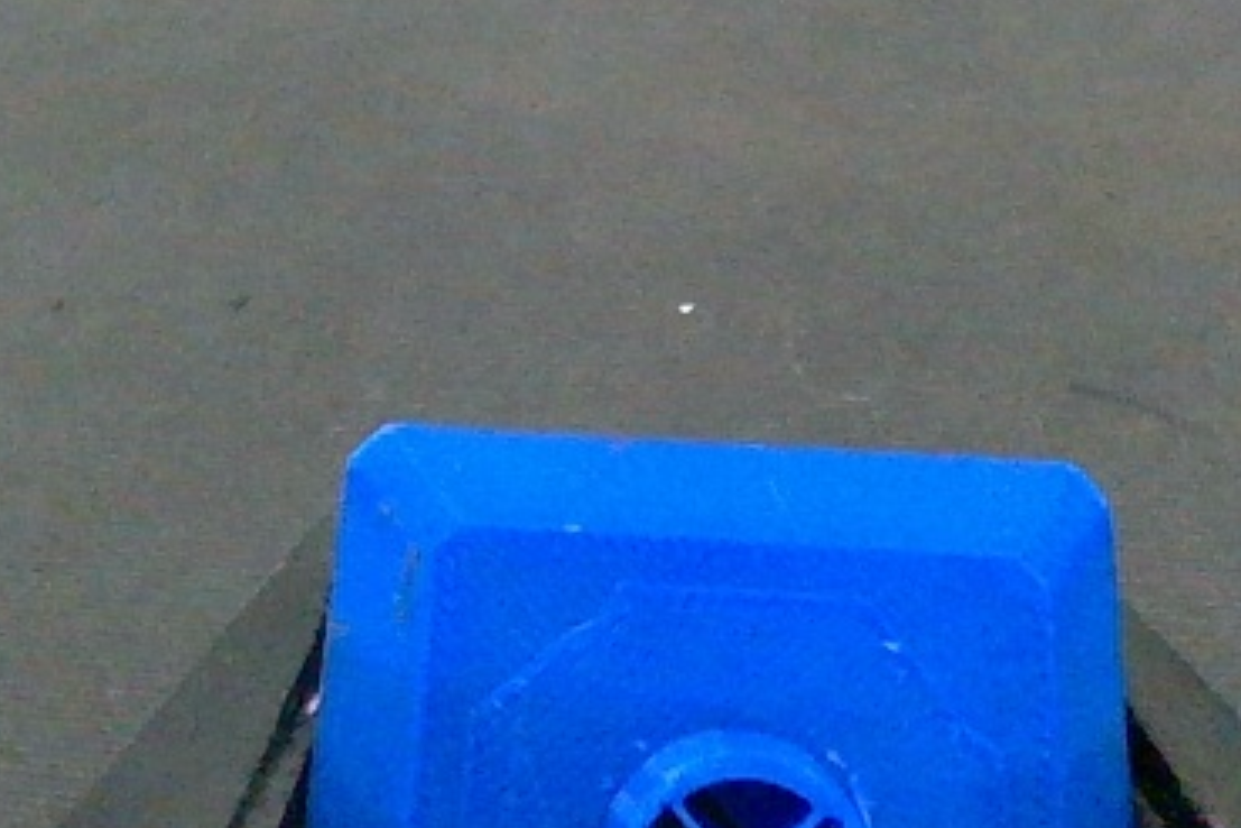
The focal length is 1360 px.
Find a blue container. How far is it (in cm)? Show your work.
Location: (701, 721)
Opposite edges: (324, 713), (1121, 713)
Size in pixels = 1121 - 324 = 797 px
Real size ≈ 4.2 cm
Depth = focal length × real size / size in pixels = 1360 × 4.2 / 797 = 7.2 cm
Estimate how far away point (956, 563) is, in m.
0.07
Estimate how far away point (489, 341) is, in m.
0.42
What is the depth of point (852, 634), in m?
0.07
